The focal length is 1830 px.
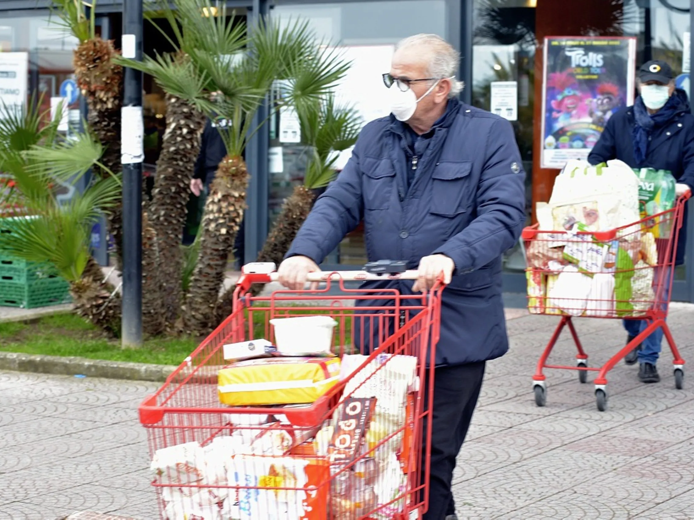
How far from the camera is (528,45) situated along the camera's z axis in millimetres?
17305

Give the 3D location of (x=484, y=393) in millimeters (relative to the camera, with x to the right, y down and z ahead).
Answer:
(869, 843, 11566)

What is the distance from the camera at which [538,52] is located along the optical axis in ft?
56.5

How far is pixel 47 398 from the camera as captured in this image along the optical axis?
1162 cm

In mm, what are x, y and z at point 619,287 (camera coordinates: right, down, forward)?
(1593, 163, 10678)

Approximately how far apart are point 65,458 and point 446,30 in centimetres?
921

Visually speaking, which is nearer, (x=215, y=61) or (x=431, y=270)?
(x=431, y=270)

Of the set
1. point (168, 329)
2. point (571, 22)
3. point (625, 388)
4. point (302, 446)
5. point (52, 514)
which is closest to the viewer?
point (302, 446)

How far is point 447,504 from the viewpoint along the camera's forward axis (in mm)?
5927

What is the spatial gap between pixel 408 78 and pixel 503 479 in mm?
3165

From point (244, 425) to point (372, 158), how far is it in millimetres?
1599

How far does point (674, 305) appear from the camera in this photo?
54.7ft

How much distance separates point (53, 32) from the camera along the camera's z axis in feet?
69.6

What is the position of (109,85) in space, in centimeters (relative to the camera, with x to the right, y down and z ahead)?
(-170, -125, 1304)

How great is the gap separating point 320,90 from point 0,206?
302 cm

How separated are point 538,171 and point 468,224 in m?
11.7

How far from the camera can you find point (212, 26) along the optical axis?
476 inches

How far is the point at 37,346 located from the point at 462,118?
8.24 meters

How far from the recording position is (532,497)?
26.3 feet

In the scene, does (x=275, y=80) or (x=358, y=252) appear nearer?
(x=275, y=80)

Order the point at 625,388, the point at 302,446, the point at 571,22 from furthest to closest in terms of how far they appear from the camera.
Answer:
the point at 571,22 → the point at 625,388 → the point at 302,446

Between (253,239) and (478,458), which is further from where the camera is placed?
(253,239)

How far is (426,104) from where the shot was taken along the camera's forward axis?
19.2 feet
